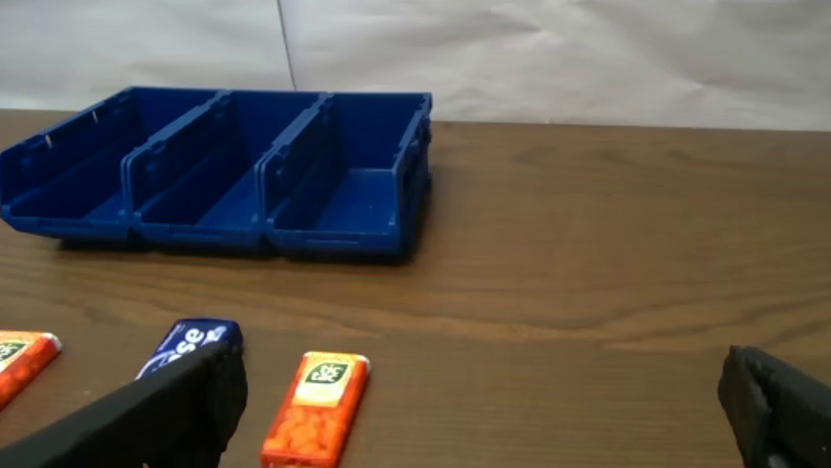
From the camera's view, if the gripper moved a little leftward, would the space between it and the blue pack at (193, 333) get larger or smaller?

Smaller.

Is less or more of the blue pack found on the photo's left half than on its right half?

More.

